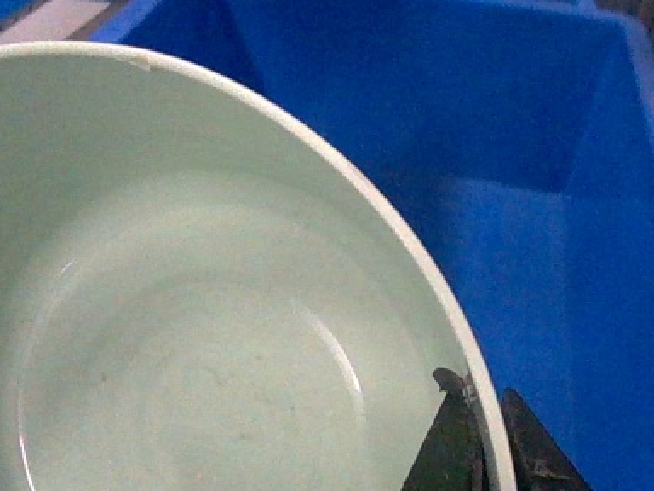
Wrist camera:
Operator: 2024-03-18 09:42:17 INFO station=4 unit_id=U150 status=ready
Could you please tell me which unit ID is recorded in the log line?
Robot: U150
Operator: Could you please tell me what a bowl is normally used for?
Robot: It is normally used for holding or serving food.
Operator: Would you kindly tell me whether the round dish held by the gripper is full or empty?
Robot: Empty
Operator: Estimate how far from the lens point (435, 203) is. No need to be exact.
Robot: 59 cm
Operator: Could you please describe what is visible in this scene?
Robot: A pale, whitish-green bowl fills much of the left side of the view, with its rim between dark gripper fingers at the bottom. Behind it is a blue container with an open top. The image is somewhat grainy, and part of the bowl is cut off by the edge of the frame.
